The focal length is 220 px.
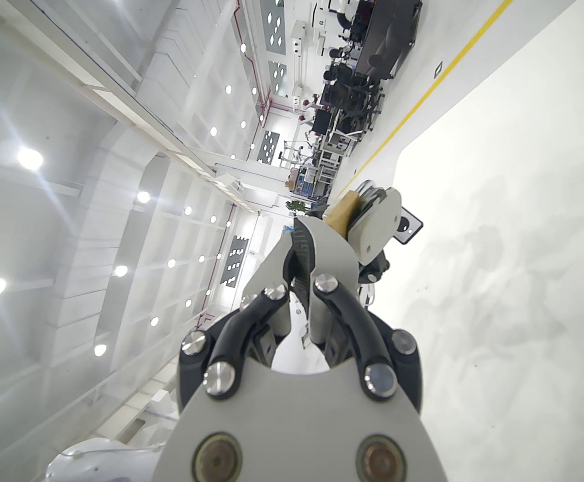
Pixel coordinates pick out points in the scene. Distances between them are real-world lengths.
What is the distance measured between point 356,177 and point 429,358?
14.644ft

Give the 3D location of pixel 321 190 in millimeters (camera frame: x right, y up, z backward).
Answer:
(789, 1155, -6575)

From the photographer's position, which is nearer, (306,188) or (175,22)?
(175,22)

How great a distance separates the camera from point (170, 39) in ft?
12.79

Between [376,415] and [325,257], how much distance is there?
0.07 metres

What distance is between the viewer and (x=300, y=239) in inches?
5.40

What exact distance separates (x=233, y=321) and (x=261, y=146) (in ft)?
26.06

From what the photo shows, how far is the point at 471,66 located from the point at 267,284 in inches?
92.35

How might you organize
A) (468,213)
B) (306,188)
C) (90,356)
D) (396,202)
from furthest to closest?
(306,188) → (90,356) → (468,213) → (396,202)

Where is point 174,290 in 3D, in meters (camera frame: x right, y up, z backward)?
(-3.543, -1.786, -6.153)

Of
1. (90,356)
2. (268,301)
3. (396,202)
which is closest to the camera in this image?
(268,301)

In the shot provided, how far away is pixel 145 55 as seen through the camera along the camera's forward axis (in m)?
3.75

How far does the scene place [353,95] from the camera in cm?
450.9

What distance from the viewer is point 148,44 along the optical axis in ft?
12.26

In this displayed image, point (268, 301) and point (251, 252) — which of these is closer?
point (268, 301)

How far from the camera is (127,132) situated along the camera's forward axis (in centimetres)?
350.9

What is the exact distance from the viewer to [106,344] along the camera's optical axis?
422.3 cm

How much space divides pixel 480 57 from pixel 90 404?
7899 millimetres

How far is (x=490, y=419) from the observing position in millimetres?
206

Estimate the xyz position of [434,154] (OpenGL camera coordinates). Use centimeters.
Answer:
(29.9, 15.9, -46.3)

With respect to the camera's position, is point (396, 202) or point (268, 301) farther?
point (396, 202)

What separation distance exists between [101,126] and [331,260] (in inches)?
199.09

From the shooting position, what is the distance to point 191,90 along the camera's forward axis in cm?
465.8
